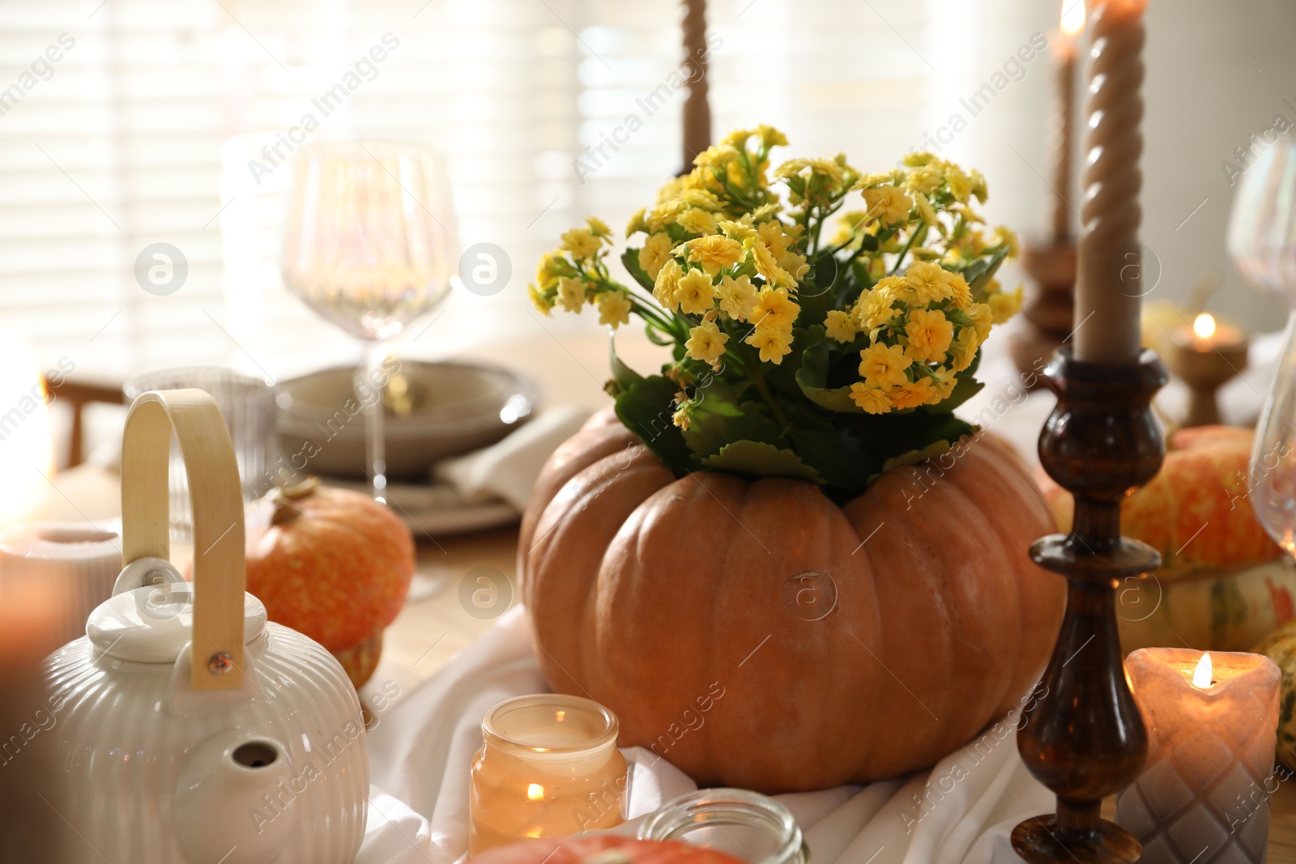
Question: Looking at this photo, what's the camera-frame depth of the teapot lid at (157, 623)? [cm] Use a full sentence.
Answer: The teapot lid at (157, 623) has a depth from the camera of 73.8 cm.

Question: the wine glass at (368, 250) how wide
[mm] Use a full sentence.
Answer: The wine glass at (368, 250) measures 95 mm across.

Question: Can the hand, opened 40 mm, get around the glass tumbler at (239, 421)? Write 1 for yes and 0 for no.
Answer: 0

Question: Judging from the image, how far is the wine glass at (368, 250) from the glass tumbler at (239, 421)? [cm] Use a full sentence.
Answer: In the real scene, the wine glass at (368, 250) and the glass tumbler at (239, 421) are separated by 12.4 cm, point to point.

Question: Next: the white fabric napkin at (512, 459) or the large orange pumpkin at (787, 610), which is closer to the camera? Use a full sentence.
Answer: Between the white fabric napkin at (512, 459) and the large orange pumpkin at (787, 610), the one closer to the camera is the large orange pumpkin.

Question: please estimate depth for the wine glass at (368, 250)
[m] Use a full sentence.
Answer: The estimated depth of the wine glass at (368, 250) from the camera is 1.003 m.

